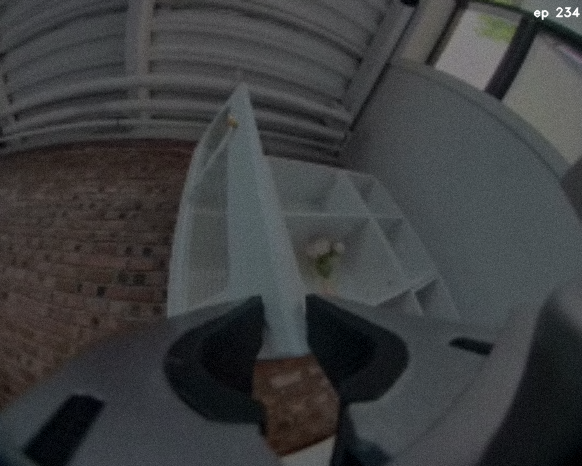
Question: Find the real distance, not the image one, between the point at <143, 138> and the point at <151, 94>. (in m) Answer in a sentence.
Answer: Measured in 3D, the distance from the point at <143, 138> to the point at <151, 94> is 0.404 m.

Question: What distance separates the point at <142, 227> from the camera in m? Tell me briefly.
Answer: The scene depth at the point at <142, 227> is 0.602 m.

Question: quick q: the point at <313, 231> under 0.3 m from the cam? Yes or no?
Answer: no

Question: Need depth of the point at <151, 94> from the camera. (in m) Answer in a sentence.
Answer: Measured from the camera, the point at <151, 94> is 0.821 m away.

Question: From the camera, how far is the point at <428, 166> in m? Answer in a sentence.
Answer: Along the camera's viewing axis, the point at <428, 166> is 0.852 m out.

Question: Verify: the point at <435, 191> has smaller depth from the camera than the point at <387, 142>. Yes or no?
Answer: yes

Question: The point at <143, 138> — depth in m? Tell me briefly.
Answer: The point at <143, 138> sits 0.893 m from the camera.

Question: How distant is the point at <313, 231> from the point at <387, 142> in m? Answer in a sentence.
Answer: distance from the point at <387, 142> to the point at <313, 231> is roughly 1.079 m

